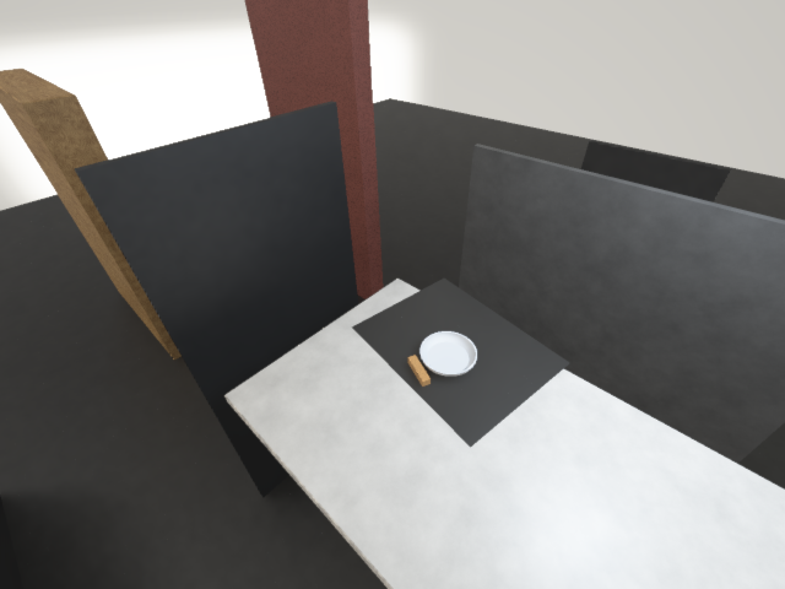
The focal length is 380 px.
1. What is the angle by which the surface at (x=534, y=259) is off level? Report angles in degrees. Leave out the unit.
90
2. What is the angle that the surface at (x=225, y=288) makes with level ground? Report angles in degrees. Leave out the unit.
90
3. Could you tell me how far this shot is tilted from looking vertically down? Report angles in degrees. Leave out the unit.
50
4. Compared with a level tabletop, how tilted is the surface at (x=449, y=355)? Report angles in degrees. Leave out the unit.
0
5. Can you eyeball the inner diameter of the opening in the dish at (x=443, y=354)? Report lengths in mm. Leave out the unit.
124
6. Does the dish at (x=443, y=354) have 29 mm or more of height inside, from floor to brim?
Nope.
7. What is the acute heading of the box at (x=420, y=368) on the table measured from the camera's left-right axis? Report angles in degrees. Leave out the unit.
67
